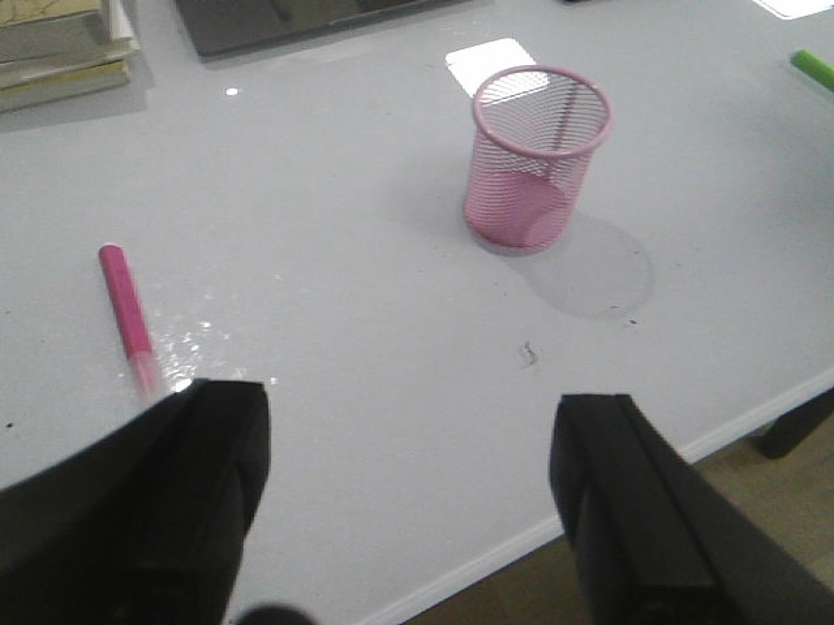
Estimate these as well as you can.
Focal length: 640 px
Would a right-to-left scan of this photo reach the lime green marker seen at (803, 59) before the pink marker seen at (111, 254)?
Yes.
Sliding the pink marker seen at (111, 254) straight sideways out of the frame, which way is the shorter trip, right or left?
Left.
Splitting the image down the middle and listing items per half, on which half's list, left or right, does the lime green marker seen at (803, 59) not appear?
Left.
